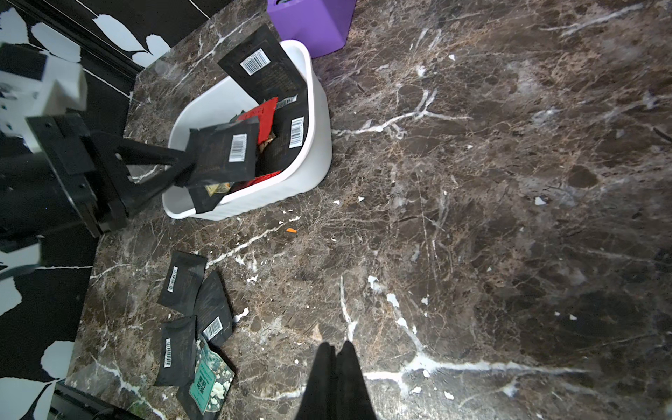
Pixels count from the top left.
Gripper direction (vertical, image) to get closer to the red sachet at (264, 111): up.
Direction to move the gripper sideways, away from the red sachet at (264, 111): right.
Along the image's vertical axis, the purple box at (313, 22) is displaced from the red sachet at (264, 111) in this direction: up.
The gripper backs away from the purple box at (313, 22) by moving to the right.
